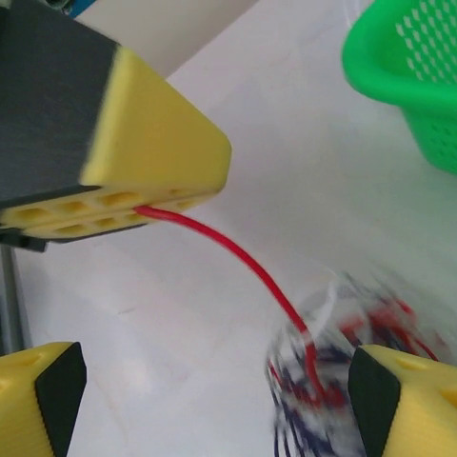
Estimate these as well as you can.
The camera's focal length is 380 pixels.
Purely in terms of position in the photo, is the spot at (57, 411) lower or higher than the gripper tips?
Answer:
Lower
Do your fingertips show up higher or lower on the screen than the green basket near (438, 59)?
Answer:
Lower
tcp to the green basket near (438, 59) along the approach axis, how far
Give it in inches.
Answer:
About 8 in
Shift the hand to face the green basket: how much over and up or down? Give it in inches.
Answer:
6 in right and 2 in up
